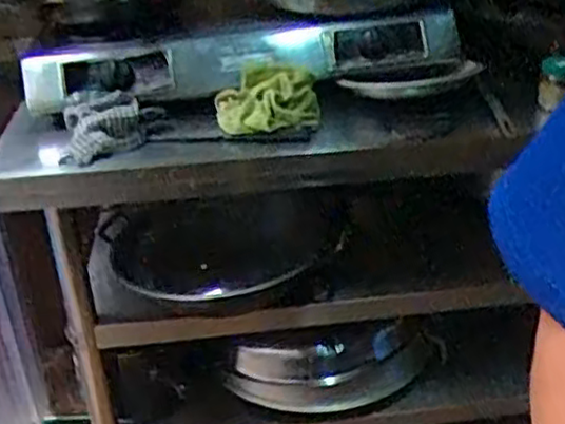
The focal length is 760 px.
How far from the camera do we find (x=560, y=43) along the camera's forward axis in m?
1.19

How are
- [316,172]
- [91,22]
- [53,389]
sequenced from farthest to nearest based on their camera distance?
[53,389], [316,172], [91,22]

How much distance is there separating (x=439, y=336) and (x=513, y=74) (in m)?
0.50

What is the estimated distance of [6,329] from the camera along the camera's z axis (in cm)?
136.8

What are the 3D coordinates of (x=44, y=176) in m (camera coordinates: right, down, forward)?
(-0.318, -0.047, 1.033)

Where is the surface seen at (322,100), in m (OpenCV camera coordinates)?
(0.059, -0.165, 1.133)

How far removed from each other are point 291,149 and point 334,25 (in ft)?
0.64

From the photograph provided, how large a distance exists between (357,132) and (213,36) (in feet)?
0.83

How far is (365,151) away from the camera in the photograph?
111.8cm

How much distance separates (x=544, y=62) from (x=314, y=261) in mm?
479

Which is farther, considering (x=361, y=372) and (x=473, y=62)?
(x=361, y=372)

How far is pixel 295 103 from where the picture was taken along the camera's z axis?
111.1 cm

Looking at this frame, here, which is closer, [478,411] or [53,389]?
[478,411]

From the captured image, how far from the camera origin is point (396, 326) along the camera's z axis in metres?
1.35

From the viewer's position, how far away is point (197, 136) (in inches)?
43.22

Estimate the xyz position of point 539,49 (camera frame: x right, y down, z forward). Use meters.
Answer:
(0.408, -0.259, 1.199)

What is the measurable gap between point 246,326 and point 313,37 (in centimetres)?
48.5

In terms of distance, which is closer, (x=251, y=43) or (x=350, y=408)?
(x=251, y=43)

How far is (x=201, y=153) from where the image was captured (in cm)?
106.0

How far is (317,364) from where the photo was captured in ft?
4.44

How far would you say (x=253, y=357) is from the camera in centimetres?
135.2

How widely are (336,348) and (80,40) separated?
66.5 centimetres

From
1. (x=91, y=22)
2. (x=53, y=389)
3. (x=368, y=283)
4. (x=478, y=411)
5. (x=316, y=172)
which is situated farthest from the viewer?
(x=53, y=389)
